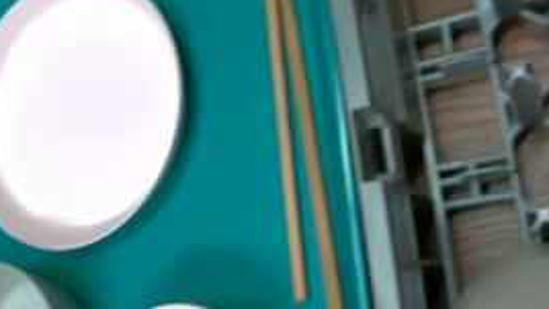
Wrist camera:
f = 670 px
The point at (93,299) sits 17 in from the camera.
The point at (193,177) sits 16 in from the camera.
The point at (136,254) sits 16 in from the camera.
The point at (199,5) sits 17 in from the camera.
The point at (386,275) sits 10 in from the camera.
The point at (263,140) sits 15 in from the camera.
